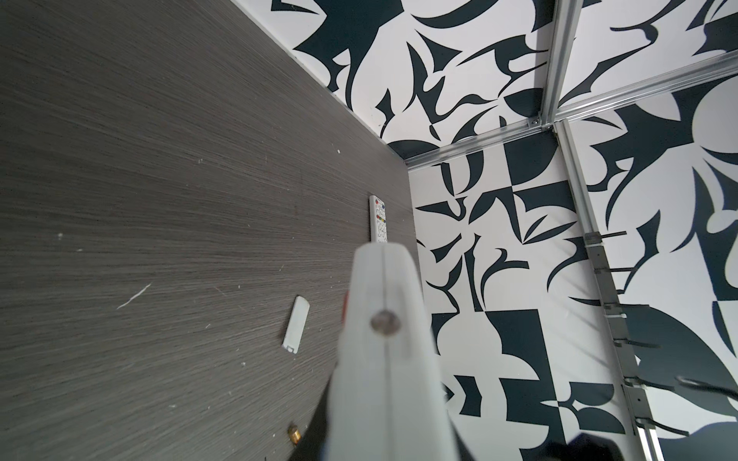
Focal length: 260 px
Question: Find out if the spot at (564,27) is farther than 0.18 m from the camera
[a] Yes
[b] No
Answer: [a] Yes

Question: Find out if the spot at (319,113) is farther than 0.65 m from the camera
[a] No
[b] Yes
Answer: [a] No

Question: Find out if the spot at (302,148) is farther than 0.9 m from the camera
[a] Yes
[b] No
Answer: [b] No

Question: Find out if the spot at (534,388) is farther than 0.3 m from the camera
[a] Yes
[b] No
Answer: [a] Yes

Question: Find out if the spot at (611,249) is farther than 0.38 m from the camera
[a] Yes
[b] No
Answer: [a] Yes

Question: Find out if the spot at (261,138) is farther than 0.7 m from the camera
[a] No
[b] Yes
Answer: [a] No

